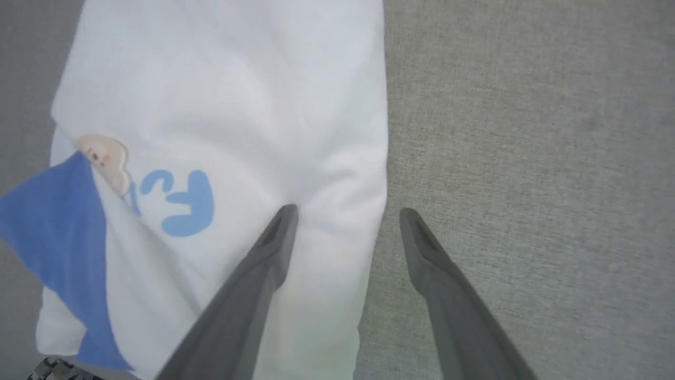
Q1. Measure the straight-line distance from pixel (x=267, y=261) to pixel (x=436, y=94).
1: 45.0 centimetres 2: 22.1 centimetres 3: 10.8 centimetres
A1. 3

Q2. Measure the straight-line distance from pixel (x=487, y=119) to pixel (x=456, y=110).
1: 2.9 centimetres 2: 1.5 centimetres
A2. 2

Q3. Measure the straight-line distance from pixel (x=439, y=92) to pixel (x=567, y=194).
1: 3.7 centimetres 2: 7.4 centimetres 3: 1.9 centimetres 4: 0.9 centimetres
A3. 2

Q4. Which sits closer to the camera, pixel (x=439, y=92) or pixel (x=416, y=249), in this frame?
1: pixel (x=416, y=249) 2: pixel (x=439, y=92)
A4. 1

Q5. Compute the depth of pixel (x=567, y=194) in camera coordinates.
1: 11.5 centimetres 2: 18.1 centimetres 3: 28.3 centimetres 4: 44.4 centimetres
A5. 1

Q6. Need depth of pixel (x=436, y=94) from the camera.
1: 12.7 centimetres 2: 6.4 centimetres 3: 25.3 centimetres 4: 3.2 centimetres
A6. 1

